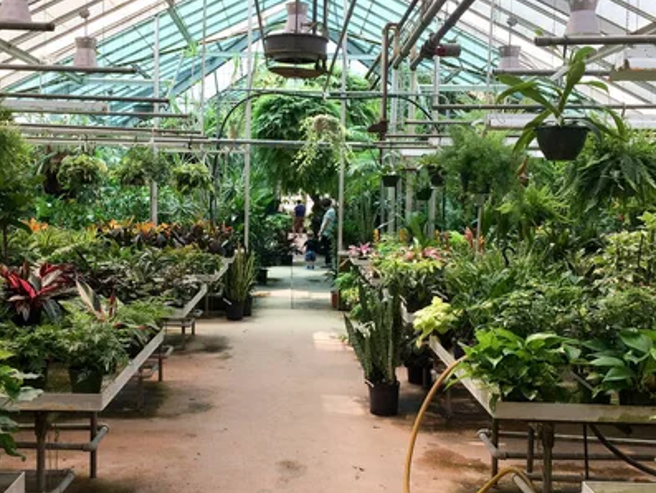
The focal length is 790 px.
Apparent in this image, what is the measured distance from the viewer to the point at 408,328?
6293mm

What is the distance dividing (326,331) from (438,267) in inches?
139

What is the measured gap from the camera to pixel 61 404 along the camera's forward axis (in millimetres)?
3039

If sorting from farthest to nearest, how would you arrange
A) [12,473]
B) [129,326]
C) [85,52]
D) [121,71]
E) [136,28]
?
1. [136,28]
2. [85,52]
3. [121,71]
4. [129,326]
5. [12,473]

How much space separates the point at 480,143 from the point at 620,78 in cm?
163

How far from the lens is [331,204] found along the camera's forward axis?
15.2 metres

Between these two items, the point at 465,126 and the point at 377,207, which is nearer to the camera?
the point at 465,126

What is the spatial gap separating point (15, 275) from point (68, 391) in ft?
2.46

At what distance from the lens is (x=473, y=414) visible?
5721 millimetres

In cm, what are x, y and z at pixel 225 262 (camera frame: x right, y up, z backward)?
(-125, -19, -950)

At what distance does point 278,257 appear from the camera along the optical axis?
15.8 metres

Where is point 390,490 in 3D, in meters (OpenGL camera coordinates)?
(0.32, -1.26, -4.08)

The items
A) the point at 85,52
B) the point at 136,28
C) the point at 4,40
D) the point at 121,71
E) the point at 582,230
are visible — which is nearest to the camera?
the point at 582,230

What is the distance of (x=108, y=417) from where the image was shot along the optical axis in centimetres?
536

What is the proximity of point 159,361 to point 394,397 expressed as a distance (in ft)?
6.92

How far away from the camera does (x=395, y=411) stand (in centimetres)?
562

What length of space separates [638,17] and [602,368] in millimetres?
5852

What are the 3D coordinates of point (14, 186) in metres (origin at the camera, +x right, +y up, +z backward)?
(-1.82, 0.35, -4.47)

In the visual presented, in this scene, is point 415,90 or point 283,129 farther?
point 283,129

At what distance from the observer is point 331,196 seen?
1450 centimetres

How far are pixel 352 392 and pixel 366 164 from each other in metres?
6.92

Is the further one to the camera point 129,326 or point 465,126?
point 465,126

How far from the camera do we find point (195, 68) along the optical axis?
16.3m
